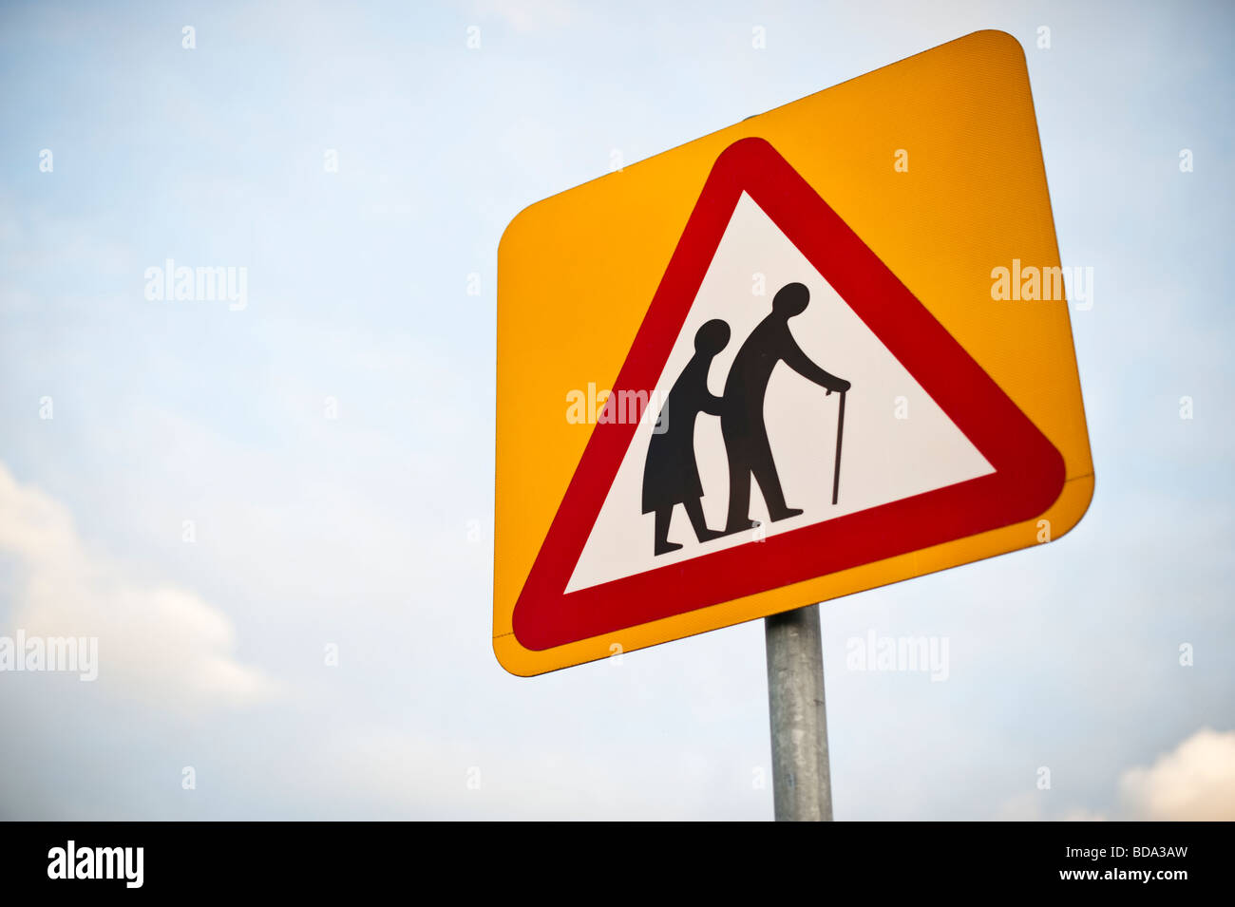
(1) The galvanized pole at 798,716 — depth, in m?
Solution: about 1.737 meters
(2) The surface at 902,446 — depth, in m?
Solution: about 1.865 meters
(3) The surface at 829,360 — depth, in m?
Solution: about 1.949 meters
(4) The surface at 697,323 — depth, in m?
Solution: about 2.108 meters
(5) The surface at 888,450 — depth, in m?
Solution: about 1.870 meters
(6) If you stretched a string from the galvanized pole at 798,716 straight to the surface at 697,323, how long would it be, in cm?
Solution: about 68.6 centimeters
